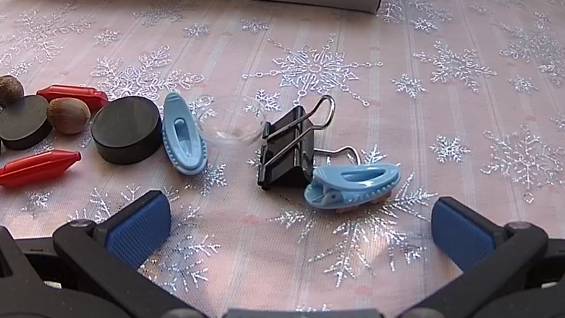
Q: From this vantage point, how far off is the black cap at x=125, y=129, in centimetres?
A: 16.9 centimetres, roughly.
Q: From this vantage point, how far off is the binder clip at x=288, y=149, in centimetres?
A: 16.1 centimetres, roughly.
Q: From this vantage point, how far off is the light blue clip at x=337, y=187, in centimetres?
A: 14.8 centimetres, roughly.
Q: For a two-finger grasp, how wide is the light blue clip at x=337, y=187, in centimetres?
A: Probably around 1.6 centimetres.
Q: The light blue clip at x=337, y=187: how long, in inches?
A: Best guess, 1.4 inches.
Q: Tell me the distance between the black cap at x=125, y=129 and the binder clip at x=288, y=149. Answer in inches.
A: It comes to 2.8 inches.
